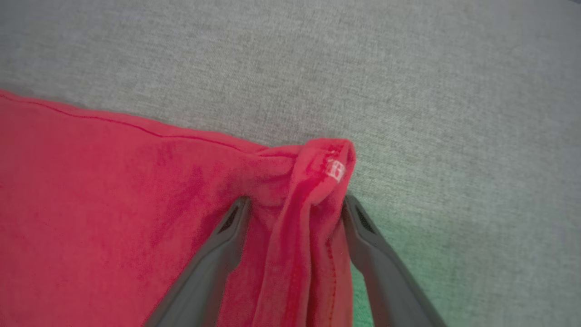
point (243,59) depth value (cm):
11.6
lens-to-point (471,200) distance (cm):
11.1
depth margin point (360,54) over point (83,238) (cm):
3.1
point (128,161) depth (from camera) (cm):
9.8
